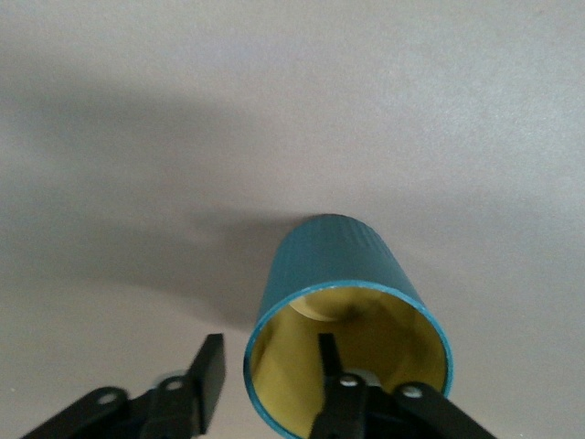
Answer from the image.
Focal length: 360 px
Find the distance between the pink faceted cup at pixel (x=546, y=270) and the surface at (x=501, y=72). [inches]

I'd need a view that shows the pink faceted cup, and this one doesn't.

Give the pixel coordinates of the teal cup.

(x=341, y=261)

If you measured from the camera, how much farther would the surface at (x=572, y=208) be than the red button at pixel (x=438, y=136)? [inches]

No red button in view, so I can't say.

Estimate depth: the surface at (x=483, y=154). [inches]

Looks like 7.9 inches.

